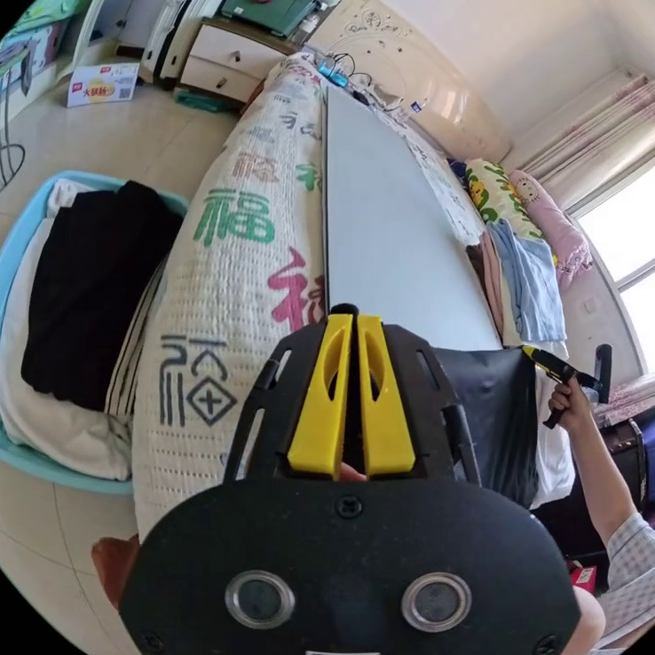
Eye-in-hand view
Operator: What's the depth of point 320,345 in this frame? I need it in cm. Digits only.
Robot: 10.2
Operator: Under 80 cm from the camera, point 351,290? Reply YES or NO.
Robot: YES
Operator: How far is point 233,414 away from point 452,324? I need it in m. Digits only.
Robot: 0.439
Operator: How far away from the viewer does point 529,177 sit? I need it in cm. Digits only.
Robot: 136.9
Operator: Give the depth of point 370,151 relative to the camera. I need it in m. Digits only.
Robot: 0.673
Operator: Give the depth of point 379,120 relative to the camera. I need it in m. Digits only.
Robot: 1.065
